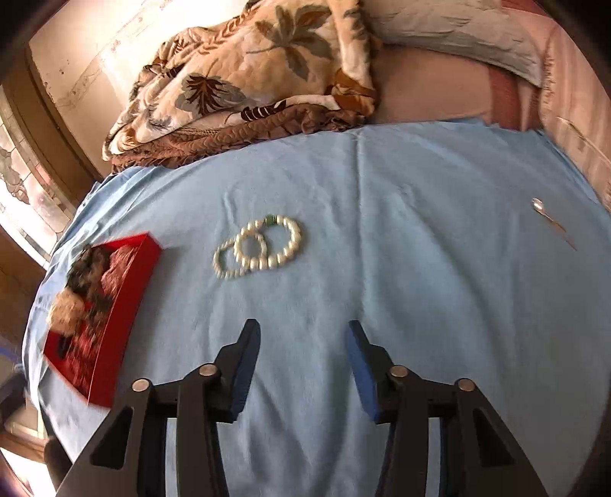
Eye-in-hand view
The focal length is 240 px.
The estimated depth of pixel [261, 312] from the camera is 0.198 meters.
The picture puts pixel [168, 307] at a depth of 0.227 meters.
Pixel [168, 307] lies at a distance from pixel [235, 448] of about 0.165 meters.
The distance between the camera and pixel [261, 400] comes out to 0.154 meters.
